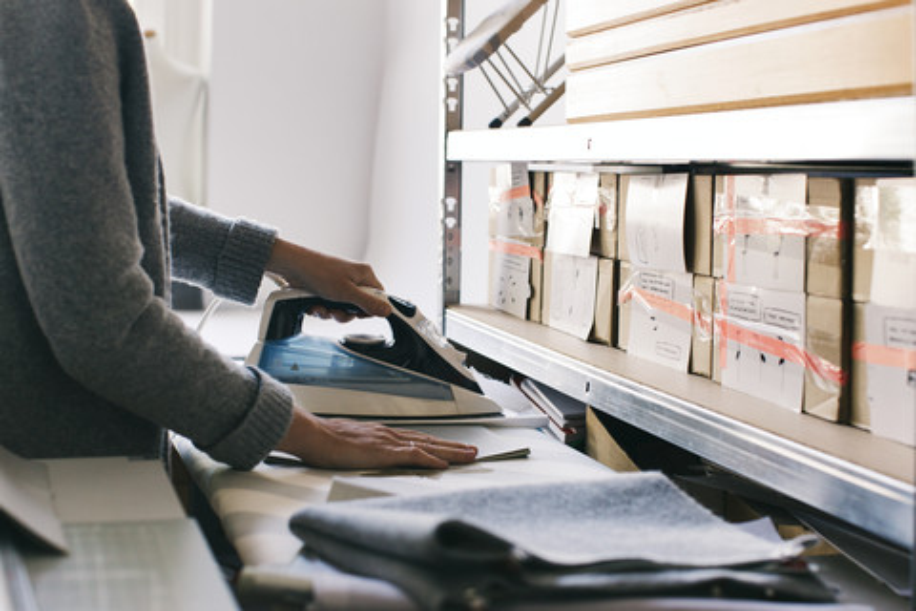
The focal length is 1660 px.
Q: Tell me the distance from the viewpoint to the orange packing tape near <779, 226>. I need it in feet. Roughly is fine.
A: 6
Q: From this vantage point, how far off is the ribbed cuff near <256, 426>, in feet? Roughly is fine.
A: 6
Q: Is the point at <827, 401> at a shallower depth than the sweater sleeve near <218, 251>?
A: yes
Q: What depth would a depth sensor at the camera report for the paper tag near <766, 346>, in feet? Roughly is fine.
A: 6
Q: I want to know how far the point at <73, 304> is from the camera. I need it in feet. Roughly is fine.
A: 6
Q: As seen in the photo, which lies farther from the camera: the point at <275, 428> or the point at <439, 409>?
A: point at <439, 409>
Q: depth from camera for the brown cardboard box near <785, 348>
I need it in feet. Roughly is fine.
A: 6
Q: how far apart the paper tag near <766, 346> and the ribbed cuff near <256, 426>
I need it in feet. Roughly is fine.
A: 2
